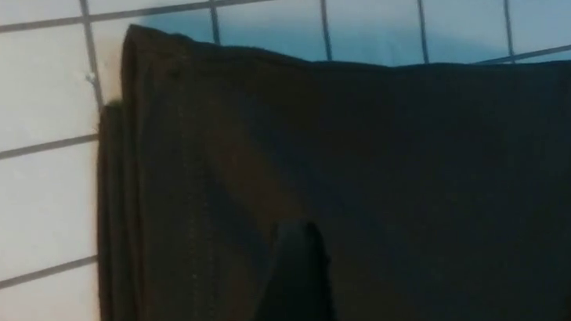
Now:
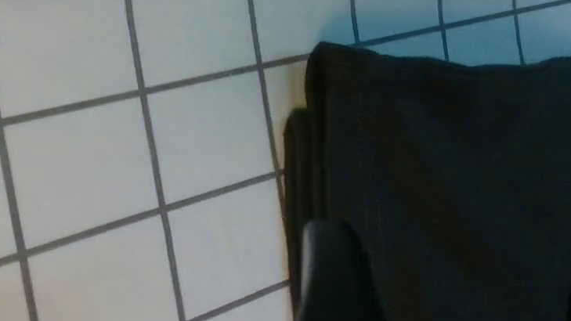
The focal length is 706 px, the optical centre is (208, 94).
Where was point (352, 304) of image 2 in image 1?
on the gripper
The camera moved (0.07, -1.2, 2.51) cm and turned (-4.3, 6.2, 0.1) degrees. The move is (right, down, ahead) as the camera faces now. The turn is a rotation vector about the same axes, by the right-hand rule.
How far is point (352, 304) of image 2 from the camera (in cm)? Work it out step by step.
Same point in image 1: it moves with the camera, so can't triangulate
Estimated depth ≈ 8.9 cm
